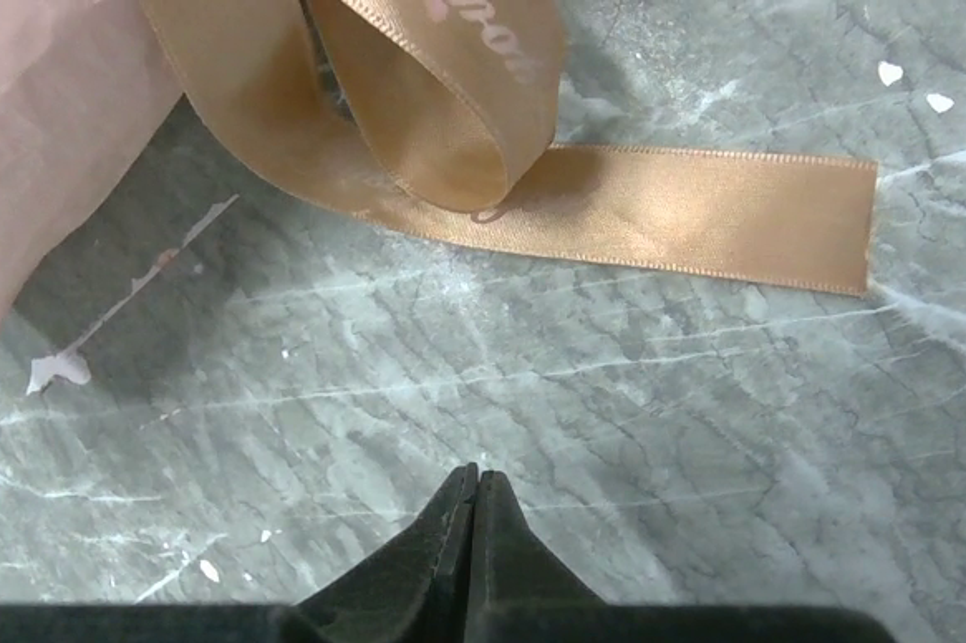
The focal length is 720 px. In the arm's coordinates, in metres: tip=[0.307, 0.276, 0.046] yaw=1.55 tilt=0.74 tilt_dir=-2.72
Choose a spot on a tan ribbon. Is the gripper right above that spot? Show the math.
Tan ribbon: at (685, 207)
Going straight down, the gripper lands at: (534, 441)
Gap right in the picture ≈ 0.035 m
Gap up in the picture ≈ 0.057 m
Picture right, in the arm's axes = (cos(yaw), sin(yaw)) = (cos(1.55), sin(1.55)) = (0.021, 1.000)
Picture up, in the arm's axes = (-sin(yaw), cos(yaw)) = (-1.000, 0.021)
Move = gap right · picture right + gap up · picture up = 0.035 · (0.021, 1.000) + 0.057 · (-1.000, 0.021) = (-0.056, 0.036) m
Goal = tip + move = (0.307, 0.276) + (-0.056, 0.036) = (0.251, 0.312) m
Length of the move = √((-0.056)² + 0.036²) = 0.067 m
Lined up (within 0.02 m)? 0.067 ≥ 0.02, so no
